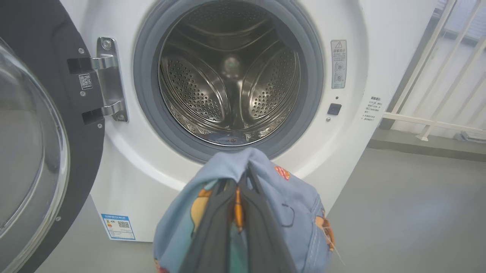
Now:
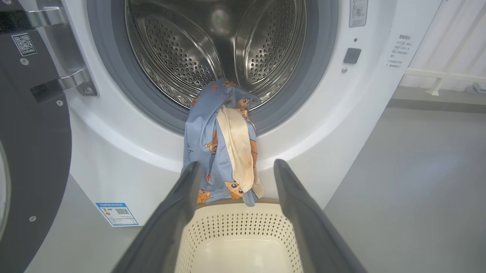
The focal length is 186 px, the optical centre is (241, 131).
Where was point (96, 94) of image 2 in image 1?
[126, 120]
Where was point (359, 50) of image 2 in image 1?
[340, 105]
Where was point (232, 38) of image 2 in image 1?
[240, 81]
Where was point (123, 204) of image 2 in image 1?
[126, 218]
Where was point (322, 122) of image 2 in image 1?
[310, 160]
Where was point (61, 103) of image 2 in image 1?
[101, 126]
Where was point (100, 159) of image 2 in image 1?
[116, 174]
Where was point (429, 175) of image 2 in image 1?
[417, 218]
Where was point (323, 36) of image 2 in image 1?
[310, 93]
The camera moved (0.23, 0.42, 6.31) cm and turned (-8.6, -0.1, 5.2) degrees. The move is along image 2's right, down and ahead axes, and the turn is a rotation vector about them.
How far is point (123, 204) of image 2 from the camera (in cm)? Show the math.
In image 1: (126, 218)
Lens distortion: small
Corrected for the turn = (126, 218) rotated by (8.6, 0.1, -5.2) degrees = (140, 195)
Shift in x = 140 - 123 = 17 px
Pixels from centre = 140 - 241 = -101 px
Depth = (focal length × move right - pixels from centre × move ahead) / shift = (186 × 0.23 - (-101) × 6.31) / 17 = (42.78 - (-637.31)) / 17 = 680.09 / 17 = 40.0 cm
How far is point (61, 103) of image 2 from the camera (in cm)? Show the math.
In image 1: (101, 126)
Lens distortion: too large to triangulate
Estimated depth ≈ 22.6 cm
